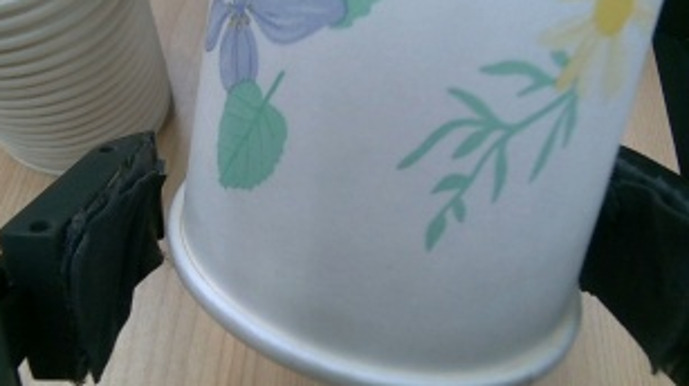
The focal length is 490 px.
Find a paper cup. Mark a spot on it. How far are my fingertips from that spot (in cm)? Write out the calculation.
Where the fingertips would meet: at (346, 185), depth ≈ 11.4 cm
Paper cup: at (432, 12), depth ≈ 5.0 cm
Forward = object depth − fingertip depth = 5.0 − 11.4 = -6.4 cm
Right of the fingertips ≈ 0.3 cm
Down from the fingertips ≈ -2.2 cm
Distance = √(forward² + right² + down²) = √((-6.4)² + 0.3² + (-2.2)²) = 6.8 cm
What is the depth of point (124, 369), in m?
0.16
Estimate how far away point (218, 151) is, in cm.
6.8
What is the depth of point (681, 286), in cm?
7.0
